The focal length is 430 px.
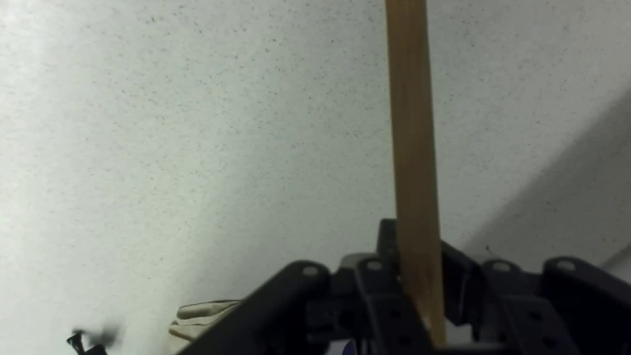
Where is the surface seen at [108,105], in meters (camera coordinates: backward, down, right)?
(-0.349, -0.057, -0.166)

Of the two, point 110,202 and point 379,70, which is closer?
point 379,70

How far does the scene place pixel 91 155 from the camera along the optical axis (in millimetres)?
380

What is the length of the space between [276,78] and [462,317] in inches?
11.16

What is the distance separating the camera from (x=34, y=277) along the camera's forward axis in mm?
481

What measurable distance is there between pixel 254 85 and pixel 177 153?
0.099 metres

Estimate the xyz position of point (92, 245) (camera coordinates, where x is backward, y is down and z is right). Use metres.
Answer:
(-0.460, 0.073, -0.238)

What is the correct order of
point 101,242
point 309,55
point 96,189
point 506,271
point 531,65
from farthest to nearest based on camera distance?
point 101,242 → point 96,189 → point 531,65 → point 309,55 → point 506,271

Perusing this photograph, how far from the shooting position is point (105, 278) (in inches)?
19.77

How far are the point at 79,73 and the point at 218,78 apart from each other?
4.01 inches

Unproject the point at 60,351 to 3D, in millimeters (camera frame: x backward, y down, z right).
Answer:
(-598, 244, -356)

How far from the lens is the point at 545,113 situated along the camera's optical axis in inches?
16.69

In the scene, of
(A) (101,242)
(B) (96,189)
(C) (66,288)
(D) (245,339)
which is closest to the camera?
(D) (245,339)

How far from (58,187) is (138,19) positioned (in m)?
0.188

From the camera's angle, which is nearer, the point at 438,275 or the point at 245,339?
the point at 245,339

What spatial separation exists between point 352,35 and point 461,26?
0.289 feet

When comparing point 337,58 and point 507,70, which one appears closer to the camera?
point 337,58

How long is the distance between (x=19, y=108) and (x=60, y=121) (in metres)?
0.029

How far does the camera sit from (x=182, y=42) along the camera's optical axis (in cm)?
32.4

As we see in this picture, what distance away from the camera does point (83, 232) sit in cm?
44.5

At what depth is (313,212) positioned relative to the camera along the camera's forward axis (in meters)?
0.475

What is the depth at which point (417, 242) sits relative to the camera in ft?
0.436

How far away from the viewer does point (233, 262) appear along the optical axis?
1.699ft
